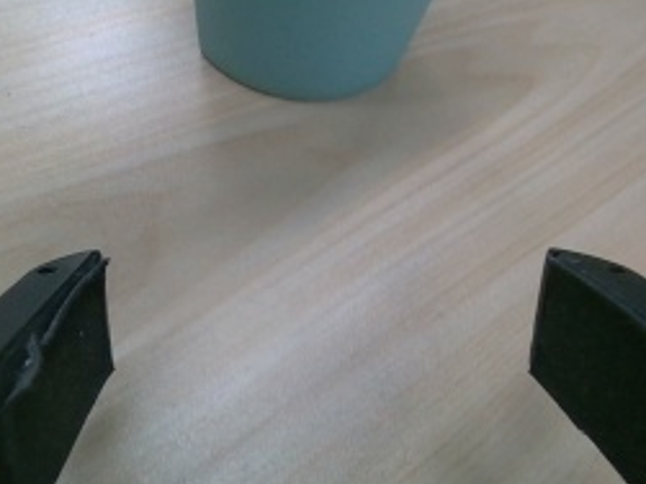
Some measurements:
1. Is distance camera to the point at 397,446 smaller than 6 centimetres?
no
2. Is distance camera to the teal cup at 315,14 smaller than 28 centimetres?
yes
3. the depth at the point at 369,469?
11.3 centimetres
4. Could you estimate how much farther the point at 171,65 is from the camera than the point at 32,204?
3.8 centimetres
